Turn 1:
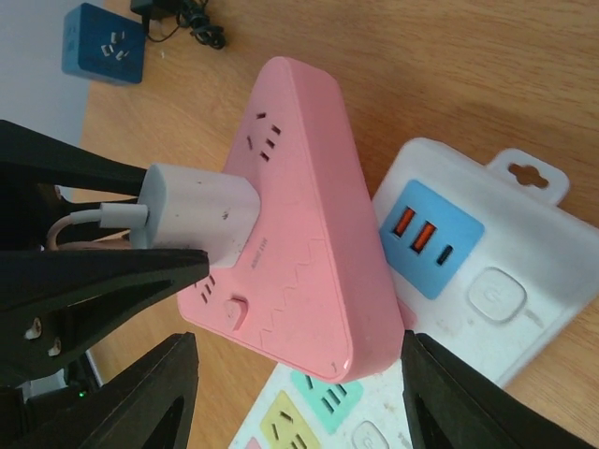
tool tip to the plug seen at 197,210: 7.2 centimetres
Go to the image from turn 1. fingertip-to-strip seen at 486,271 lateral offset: 6.2 centimetres right
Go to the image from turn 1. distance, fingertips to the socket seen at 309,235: 5.0 centimetres
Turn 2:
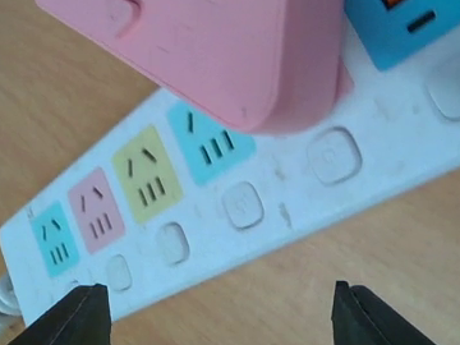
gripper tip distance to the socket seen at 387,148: 7.6 centimetres
